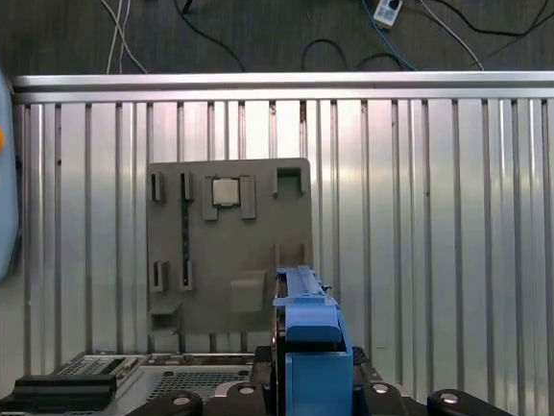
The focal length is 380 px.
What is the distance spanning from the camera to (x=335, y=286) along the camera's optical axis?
1.609 feet

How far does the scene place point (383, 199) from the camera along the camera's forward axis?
0.495 meters

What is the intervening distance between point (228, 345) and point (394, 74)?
0.414m

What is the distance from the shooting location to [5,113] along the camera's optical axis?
0.463 m

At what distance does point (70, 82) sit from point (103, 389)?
382mm

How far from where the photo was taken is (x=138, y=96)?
0.502 m

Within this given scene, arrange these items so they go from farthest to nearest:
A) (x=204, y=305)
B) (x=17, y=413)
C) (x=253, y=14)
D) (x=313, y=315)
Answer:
(x=253, y=14) > (x=204, y=305) > (x=17, y=413) > (x=313, y=315)

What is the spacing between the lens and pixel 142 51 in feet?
4.494

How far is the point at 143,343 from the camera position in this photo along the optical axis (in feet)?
1.594

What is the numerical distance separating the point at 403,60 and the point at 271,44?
1.560ft

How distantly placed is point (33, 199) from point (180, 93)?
236 mm

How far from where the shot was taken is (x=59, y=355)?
486 mm

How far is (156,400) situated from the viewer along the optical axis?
10.7 cm

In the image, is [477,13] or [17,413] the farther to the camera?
[477,13]

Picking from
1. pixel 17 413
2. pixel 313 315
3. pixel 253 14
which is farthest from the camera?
pixel 253 14

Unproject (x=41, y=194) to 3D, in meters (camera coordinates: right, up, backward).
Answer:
(-0.307, 0.017, -0.498)

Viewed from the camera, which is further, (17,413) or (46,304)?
(46,304)

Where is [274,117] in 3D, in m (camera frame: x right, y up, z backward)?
(-0.004, 0.119, -0.506)

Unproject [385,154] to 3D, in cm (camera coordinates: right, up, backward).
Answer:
(14.2, 7.0, -49.9)

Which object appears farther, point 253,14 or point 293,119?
point 253,14

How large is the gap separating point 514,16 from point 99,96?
151.3 centimetres

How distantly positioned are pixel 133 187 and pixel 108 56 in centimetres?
109.8

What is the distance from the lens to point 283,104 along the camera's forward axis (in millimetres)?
502
